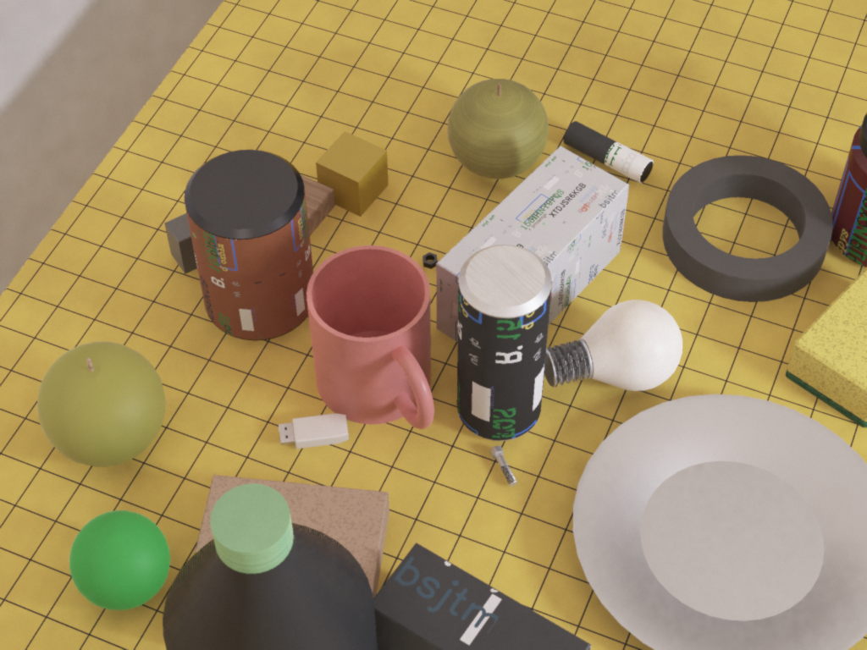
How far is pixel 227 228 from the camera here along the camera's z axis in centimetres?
94.6

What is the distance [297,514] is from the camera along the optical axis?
92.4 centimetres

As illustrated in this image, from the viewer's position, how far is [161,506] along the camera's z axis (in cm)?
95.6

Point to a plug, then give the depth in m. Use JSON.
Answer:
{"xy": [314, 431], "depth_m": 0.978}

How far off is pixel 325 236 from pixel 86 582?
0.315 m

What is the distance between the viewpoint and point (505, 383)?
3.050ft

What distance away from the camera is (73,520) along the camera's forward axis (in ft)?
3.118

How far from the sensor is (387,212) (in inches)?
43.30

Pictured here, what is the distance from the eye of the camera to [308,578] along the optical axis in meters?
0.616

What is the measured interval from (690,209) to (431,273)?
7.13 inches

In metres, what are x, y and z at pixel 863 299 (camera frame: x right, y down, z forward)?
(0.274, -0.016, 1.003)

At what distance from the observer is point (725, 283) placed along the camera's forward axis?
1.040 meters

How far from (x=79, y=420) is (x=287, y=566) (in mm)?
355

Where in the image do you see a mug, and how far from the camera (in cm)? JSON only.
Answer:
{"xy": [372, 309], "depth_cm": 101.3}

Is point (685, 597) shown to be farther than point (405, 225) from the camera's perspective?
No

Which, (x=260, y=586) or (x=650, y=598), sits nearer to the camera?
(x=260, y=586)

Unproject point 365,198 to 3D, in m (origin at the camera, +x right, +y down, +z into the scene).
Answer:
(-0.047, -0.088, 1.091)

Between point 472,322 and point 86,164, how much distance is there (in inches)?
23.72
